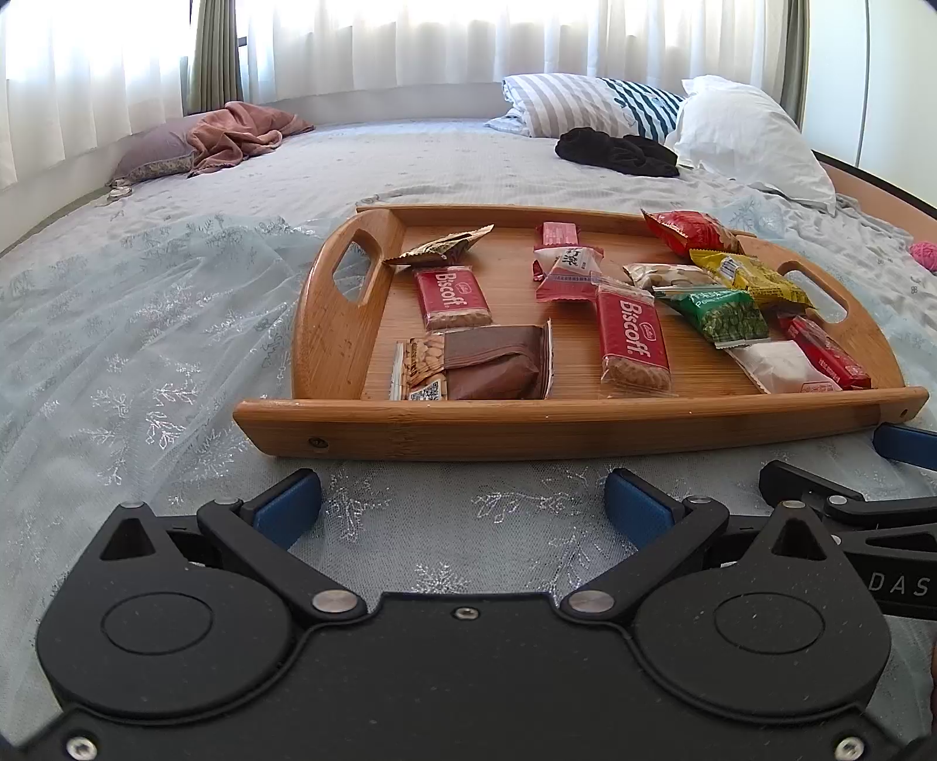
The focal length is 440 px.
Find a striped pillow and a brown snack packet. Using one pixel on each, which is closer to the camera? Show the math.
Striped pillow: at (655, 106), depth: about 105.0 cm
Brown snack packet: at (492, 360), depth: about 17.2 cm
Depths: 17.2 < 105.0
Closer to the camera: brown snack packet
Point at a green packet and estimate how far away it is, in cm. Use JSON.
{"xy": [727, 315], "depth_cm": 19.9}
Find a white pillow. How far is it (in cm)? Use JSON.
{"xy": [730, 130], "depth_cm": 80.4}
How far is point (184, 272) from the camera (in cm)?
28.7
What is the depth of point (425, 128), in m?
1.132
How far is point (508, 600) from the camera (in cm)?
6.1
